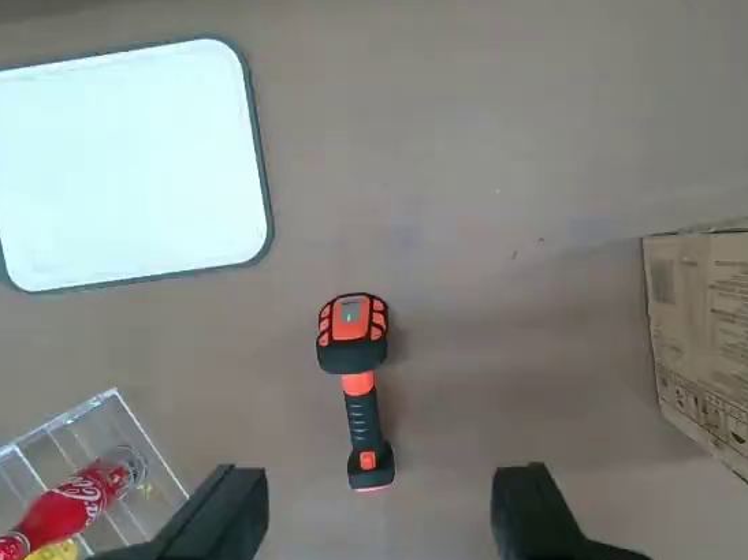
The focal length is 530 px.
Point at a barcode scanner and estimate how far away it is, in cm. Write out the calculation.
Pixel: (353, 320)
Edge pixels: (350, 294), (359, 491)
Size in the image = √((359 - 350)² + (491 - 294)²) = 197 px
Real size ≈ 20.5 cm
Depth = focal length · real size / size in the image = 530 · 20.5 / 197 = 55.2 cm
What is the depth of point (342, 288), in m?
0.58
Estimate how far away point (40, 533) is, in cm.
46.9
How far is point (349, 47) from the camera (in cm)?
55.4
